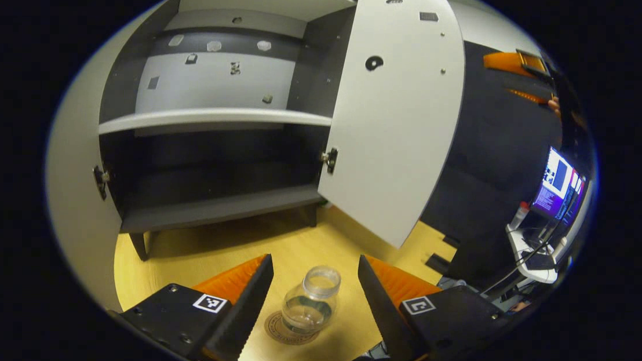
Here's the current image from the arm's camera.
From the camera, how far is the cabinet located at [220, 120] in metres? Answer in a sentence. Judging by eye, the cabinet located at [220, 120] is 0.238 m from the camera.
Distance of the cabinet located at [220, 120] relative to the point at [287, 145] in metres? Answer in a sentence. The point at [287, 145] and the cabinet located at [220, 120] sit about 0.321 m from each other.
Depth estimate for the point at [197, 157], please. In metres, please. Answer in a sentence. The camera sees the point at [197, 157] at a depth of 0.438 m.
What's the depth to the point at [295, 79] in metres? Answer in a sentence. From the viewpoint of this photo, the point at [295, 79] is 0.491 m away.
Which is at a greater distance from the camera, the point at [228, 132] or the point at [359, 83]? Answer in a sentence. Depth comparison of the point at [228, 132] and the point at [359, 83]: the farther is the point at [228, 132].
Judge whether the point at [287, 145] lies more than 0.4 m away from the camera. Yes
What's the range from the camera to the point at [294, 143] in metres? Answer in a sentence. The distance between the camera and the point at [294, 143] comes out to 0.523 m.
